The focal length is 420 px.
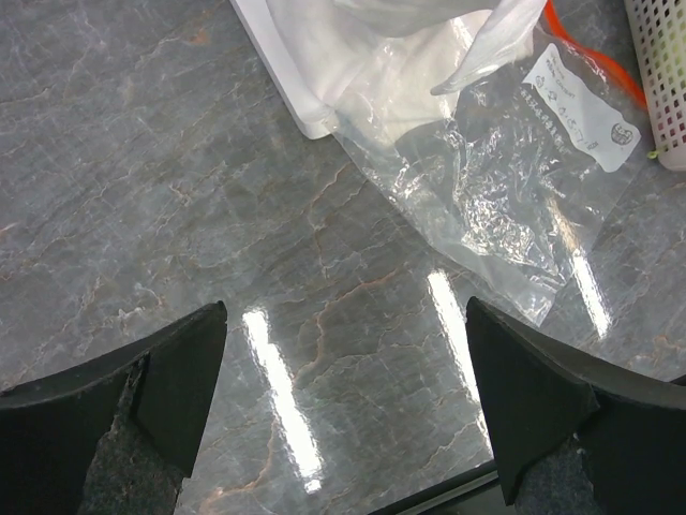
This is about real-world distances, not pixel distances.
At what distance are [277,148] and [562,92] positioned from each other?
27.5cm

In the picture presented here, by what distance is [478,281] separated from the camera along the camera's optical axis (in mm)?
374

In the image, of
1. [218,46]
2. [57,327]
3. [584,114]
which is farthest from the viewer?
[584,114]

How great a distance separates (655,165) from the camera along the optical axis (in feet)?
1.309

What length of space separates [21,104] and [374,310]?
345 millimetres

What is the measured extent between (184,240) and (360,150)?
0.170m

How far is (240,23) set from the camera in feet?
1.220

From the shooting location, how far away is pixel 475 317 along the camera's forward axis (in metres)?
0.141

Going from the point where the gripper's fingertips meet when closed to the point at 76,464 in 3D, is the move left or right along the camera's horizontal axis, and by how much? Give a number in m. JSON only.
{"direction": "left", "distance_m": 0.043}

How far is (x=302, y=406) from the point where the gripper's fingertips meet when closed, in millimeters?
230

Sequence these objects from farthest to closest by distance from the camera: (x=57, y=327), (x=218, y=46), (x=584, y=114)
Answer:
1. (x=584, y=114)
2. (x=218, y=46)
3. (x=57, y=327)

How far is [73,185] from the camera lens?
0.348 m

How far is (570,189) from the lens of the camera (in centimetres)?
38.9

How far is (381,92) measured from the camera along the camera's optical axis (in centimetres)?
35.7

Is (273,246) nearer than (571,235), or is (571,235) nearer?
(273,246)

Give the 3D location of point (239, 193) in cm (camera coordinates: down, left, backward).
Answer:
(-5.6, 9.4, -36.0)

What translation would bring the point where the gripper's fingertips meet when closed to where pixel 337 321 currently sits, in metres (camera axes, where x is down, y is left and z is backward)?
(0.034, 0.009, -0.210)

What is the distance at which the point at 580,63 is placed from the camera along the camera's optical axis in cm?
40.1

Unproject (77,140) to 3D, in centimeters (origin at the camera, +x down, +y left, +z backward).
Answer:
(-10.1, 22.9, -35.1)

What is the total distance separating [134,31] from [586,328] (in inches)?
18.98

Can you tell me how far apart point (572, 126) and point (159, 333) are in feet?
1.354

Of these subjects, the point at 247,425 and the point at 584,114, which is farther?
the point at 584,114

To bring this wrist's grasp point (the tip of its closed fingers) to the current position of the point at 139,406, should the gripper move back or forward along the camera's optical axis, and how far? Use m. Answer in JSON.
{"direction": "back", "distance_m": 0.061}

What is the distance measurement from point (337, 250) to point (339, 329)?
0.068 m

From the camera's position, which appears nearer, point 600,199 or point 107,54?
point 107,54

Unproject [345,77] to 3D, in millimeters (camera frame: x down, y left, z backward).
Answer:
(-142, 3, -328)

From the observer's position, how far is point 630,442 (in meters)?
0.062
